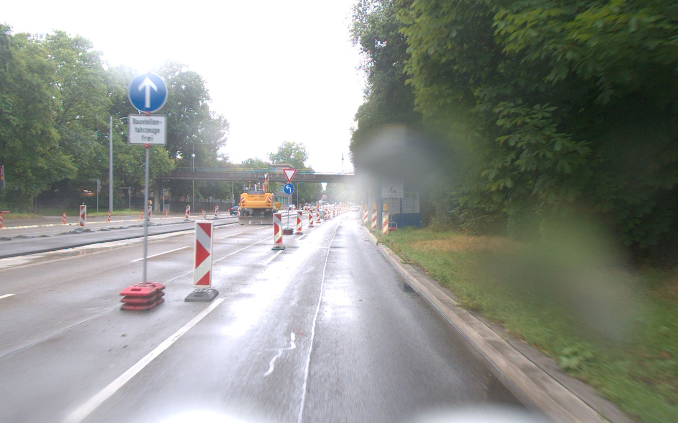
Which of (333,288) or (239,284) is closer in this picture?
(333,288)

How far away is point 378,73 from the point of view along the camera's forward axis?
154ft

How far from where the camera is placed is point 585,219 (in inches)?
411

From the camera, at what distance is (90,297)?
9648 mm

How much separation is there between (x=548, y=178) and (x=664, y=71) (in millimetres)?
2166

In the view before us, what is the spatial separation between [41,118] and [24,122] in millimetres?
1571

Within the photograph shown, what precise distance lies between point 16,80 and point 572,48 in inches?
1926

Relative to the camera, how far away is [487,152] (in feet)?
35.3

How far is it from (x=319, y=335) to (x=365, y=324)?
3.45 feet

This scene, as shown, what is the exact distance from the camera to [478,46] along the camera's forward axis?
10.1 m

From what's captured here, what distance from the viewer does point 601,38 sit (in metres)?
7.38

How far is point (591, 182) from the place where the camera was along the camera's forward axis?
1019 centimetres

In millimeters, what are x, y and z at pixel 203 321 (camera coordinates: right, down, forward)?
(-1842, 1425, 8423)

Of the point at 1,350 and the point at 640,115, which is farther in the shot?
the point at 640,115

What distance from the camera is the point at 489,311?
8.31 metres

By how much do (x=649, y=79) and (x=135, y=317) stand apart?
8.04 m

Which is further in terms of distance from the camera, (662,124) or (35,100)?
(35,100)

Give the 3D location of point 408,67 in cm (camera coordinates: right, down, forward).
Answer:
(142, -283, 1269)

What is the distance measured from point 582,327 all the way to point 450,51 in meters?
6.10

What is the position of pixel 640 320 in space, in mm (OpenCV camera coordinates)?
(3249, 1118, 6663)

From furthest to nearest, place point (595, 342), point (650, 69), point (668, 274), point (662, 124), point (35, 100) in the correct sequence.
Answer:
point (35, 100), point (662, 124), point (668, 274), point (650, 69), point (595, 342)

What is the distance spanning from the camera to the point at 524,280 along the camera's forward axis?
904 cm

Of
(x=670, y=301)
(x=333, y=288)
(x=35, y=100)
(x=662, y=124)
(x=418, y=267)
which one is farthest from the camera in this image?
(x=35, y=100)
